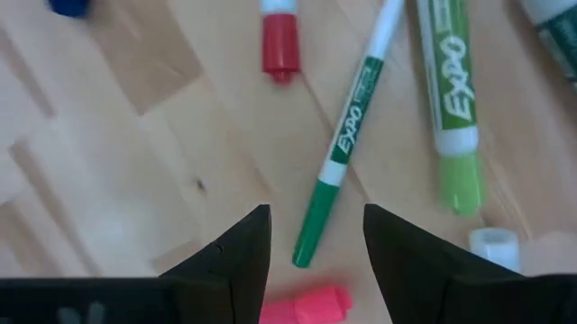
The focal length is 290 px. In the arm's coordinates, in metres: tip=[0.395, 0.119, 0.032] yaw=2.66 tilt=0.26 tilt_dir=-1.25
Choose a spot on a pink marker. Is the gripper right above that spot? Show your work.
Pink marker: pixel (306, 306)
Going straight down, the gripper lands at: (324, 191)
Offset right in the image ≈ -0.007 m
Offset up in the image ≈ -0.060 m
Image right, in the arm's axes = (cos(yaw), sin(yaw)) = (cos(2.66), sin(2.66)) = (-0.886, 0.463)
Image up, in the arm's axes = (-sin(yaw), cos(yaw)) = (-0.463, -0.886)
Move = offset right × image right + offset up × image up = -0.007 × (-0.886, 0.463) + (-0.060) × (-0.463, -0.886) = (0.034, 0.050) m
New position = tip + move = (0.395, 0.119) + (0.034, 0.050) = (0.429, 0.169) m
Length of the move = √(0.034² + 0.050²) = 0.060 m
Lined up (within 0.02 m)? 0.060 ≥ 0.02, so no
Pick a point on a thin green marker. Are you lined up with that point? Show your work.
Thin green marker: pixel (343, 144)
Going straight down, the gripper lands at: (324, 191)
Offset right in the image ≈ 0.007 m
Offset up in the image ≈ 0.023 m
Image right, in the arm's axes = (cos(yaw), sin(yaw)) = (cos(2.66), sin(2.66)) = (-0.886, 0.463)
Image up, in the arm's axes = (-sin(yaw), cos(yaw)) = (-0.463, -0.886)
Move = offset right × image right + offset up × image up = 0.007 × (-0.886, 0.463) + 0.023 × (-0.463, -0.886) = (-0.017, -0.017) m
New position = tip + move = (0.395, 0.119) + (-0.017, -0.017) = (0.378, 0.102) m
Length of the move = √((-0.017)² + (-0.017)²) = 0.024 m
Lined up (within 0.02 m)? 0.024 ≥ 0.02, so no
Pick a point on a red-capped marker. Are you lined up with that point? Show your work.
Red-capped marker: pixel (280, 31)
Going straight down, the gripper lands at: (324, 191)
Offset right in the image ≈ -0.020 m
Offset up in the image ≈ 0.071 m
Image right, in the arm's axes = (cos(yaw), sin(yaw)) = (cos(2.66), sin(2.66)) = (-0.886, 0.463)
Image up, in the arm's axes = (-sin(yaw), cos(yaw)) = (-0.463, -0.886)
Move = offset right × image right + offset up × image up = -0.020 × (-0.886, 0.463) + 0.071 × (-0.463, -0.886) = (-0.015, -0.072) m
New position = tip + move = (0.395, 0.119) + (-0.015, -0.072) = (0.380, 0.047) m
Length of the move = √((-0.015)² + (-0.072)²) = 0.074 m
Lined up (within 0.02 m)? 0.074 ≥ 0.02, so no
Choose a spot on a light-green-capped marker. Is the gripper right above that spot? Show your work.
Light-green-capped marker: pixel (451, 99)
Going straight down, the gripper lands at: (324, 191)
Offset right in the image ≈ 0.050 m
Offset up in the image ≈ 0.043 m
Image right, in the arm's axes = (cos(yaw), sin(yaw)) = (cos(2.66), sin(2.66)) = (-0.886, 0.463)
Image up, in the arm's axes = (-sin(yaw), cos(yaw)) = (-0.463, -0.886)
Move = offset right × image right + offset up × image up = 0.050 × (-0.886, 0.463) + 0.043 × (-0.463, -0.886) = (-0.064, -0.015) m
New position = tip + move = (0.395, 0.119) + (-0.064, -0.015) = (0.331, 0.104) m
Length of the move = √((-0.064)² + (-0.015)²) = 0.066 m
Lined up (within 0.02 m)? 0.066 ≥ 0.02, so no
